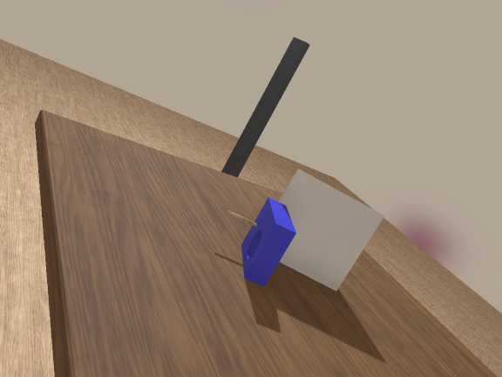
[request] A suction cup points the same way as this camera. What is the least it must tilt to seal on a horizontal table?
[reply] 75°.
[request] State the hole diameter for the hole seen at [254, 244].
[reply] 4.2 centimetres.
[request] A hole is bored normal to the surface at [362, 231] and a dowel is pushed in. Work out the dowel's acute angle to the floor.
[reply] 0°.
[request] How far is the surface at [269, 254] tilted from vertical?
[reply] 0°.
